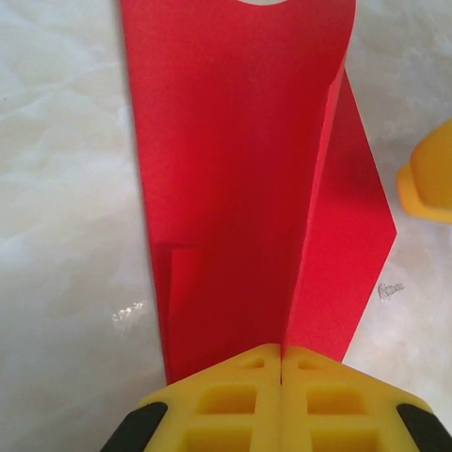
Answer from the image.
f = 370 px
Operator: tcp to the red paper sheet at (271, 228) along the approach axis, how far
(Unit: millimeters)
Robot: 38 mm.
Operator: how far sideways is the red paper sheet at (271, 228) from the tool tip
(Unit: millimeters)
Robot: Left: 4 mm.
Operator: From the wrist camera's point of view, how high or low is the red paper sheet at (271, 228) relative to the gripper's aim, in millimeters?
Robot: Up: 20 mm.
